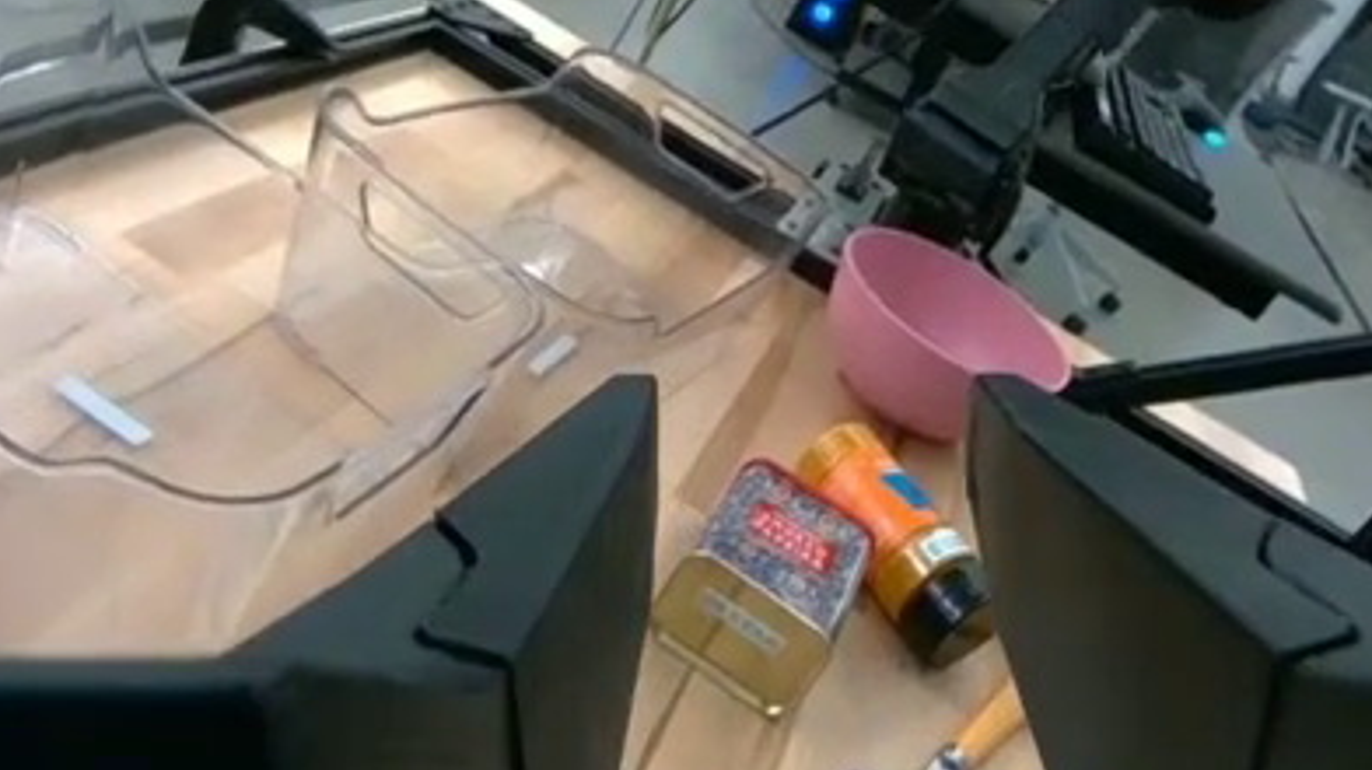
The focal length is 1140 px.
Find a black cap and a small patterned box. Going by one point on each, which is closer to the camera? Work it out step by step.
Black cap: pixel (946, 628), depth ~ 48.4 cm
Small patterned box: pixel (754, 600), depth ~ 41.8 cm
Depths: 41.8 < 48.4
Closer to the camera: small patterned box
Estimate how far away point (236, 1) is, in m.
0.663
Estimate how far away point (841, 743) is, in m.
0.434
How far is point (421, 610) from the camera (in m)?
0.062
